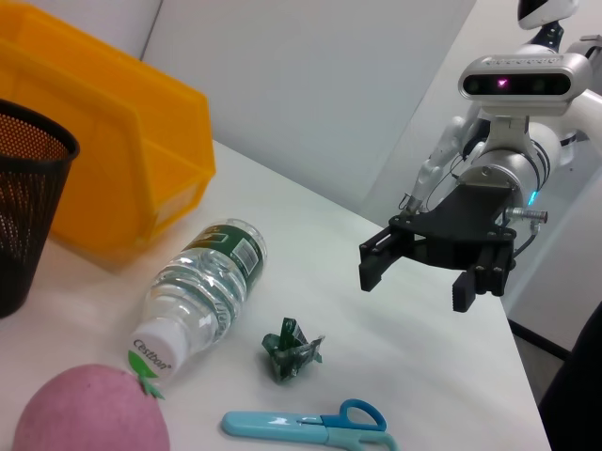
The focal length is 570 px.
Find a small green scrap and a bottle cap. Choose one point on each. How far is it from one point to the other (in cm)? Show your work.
Small green scrap: at (289, 349), depth: about 39.8 cm
Bottle cap: at (157, 348), depth: about 30.9 cm
Gap in the image plane: about 7.3 cm
Depth gap = 39.8 - 30.9 = 8.9 cm
Straight-line distance = sqrt(gap in the image plane^2 + depth gap^2) = sqrt(7.3^2 + 8.9^2) = 11.5 cm
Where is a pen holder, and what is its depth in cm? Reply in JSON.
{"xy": [39, 150], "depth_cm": 34.9}
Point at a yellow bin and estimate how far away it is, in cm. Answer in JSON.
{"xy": [143, 169], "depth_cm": 39.4}
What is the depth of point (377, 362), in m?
0.48
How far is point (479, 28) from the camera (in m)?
2.51
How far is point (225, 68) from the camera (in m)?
0.84
